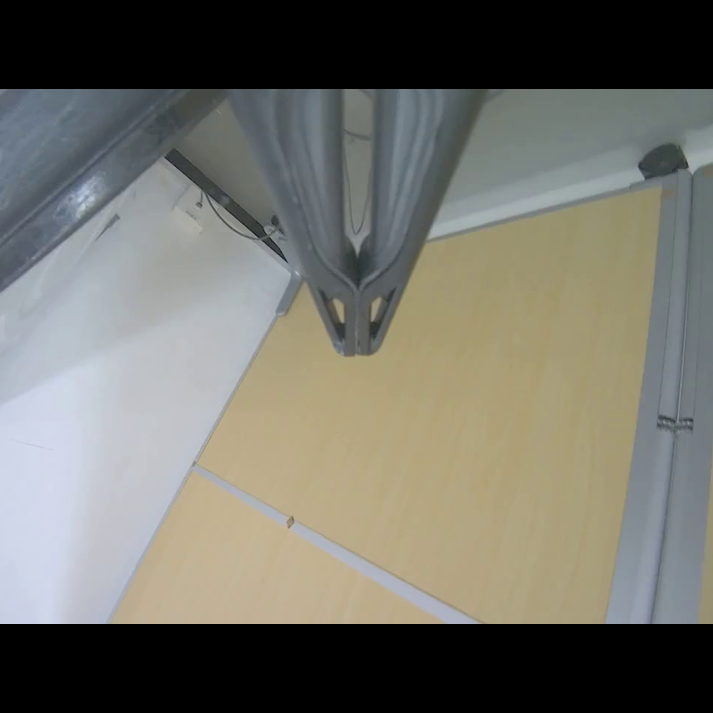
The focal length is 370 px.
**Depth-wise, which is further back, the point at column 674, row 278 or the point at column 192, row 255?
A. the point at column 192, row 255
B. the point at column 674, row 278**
A.

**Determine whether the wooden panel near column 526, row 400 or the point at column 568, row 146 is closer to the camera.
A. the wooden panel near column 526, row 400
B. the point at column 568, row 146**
A.

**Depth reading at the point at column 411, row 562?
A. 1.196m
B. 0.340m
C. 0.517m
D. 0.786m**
C.

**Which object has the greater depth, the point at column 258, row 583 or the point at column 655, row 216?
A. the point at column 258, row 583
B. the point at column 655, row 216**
A.

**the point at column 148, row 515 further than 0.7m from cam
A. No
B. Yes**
B.

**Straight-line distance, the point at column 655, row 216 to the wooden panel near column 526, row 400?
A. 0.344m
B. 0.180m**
A.

